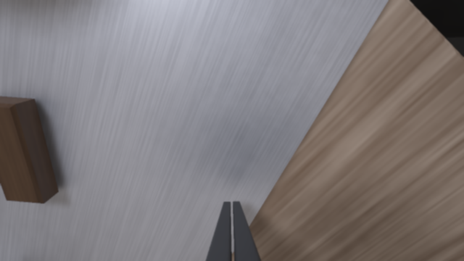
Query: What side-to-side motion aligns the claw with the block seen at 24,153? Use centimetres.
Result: 10.2 centimetres to the left or so.
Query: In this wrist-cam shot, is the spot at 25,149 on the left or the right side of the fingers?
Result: Left, that's it.
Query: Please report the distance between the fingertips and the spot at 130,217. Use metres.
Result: Approximately 0.067 metres.
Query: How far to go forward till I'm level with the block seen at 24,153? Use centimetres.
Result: The block seen at 24,153: 0.7 centimetres.
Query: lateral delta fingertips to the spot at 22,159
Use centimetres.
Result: Roughly 10.3 centimetres to the left.
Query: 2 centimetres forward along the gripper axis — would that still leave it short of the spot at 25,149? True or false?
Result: false
